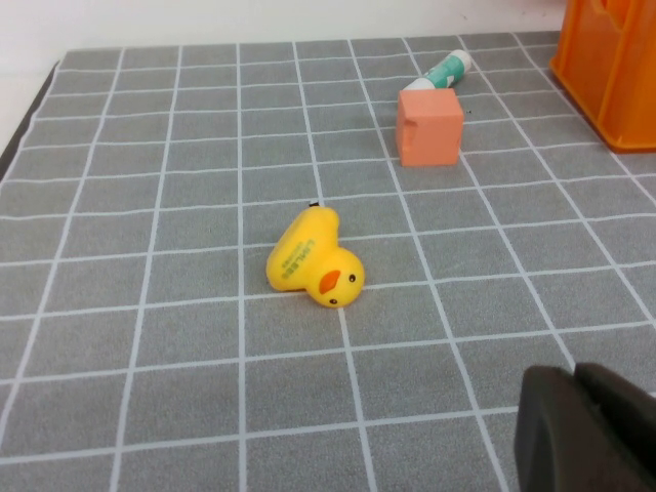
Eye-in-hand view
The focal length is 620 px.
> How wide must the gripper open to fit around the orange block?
about 4.1 cm
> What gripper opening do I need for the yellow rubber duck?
about 4.3 cm
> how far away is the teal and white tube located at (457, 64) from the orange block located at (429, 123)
about 12.7 cm
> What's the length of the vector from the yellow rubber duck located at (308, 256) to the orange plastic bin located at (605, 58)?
about 27.2 cm
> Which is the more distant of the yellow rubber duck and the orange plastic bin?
the orange plastic bin
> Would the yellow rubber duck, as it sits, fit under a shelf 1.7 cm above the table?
no
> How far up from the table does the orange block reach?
about 3.7 cm
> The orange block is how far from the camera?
about 38.9 cm
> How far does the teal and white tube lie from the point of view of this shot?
about 48.9 cm
